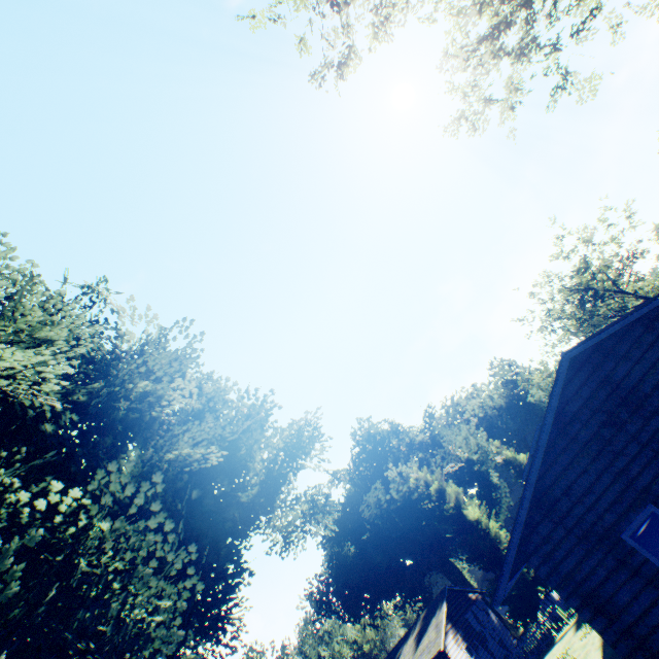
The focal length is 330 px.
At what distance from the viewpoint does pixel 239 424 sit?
30.0m

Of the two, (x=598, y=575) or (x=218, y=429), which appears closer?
(x=598, y=575)

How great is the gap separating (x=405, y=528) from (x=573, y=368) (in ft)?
126

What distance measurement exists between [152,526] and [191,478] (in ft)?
29.6

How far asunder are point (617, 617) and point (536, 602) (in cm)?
2809

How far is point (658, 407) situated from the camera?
8.00 metres

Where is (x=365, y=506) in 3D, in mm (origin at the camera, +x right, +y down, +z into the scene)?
(4215, 20952, 39094)

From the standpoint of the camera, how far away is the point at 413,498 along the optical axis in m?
38.5

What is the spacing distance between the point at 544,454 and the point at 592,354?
305 centimetres

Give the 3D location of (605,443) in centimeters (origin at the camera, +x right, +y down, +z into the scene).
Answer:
(703, 289, 838)

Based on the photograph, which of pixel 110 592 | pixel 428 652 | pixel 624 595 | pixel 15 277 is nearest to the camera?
pixel 624 595

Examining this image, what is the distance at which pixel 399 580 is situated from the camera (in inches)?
1543

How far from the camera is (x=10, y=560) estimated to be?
1041 cm

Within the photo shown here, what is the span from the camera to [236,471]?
88.5ft

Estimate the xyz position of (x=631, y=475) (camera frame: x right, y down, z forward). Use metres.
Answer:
(7.28, 3.51, 7.94)

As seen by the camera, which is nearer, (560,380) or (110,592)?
(560,380)

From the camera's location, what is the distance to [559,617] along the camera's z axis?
23.6 meters

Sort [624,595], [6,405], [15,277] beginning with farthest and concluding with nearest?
[15,277], [6,405], [624,595]

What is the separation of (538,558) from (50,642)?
18435 mm

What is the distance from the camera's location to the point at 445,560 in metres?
38.5

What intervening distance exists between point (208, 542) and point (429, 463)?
34.2 meters

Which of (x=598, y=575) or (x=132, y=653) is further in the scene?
(x=132, y=653)

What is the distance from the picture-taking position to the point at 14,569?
10531 millimetres
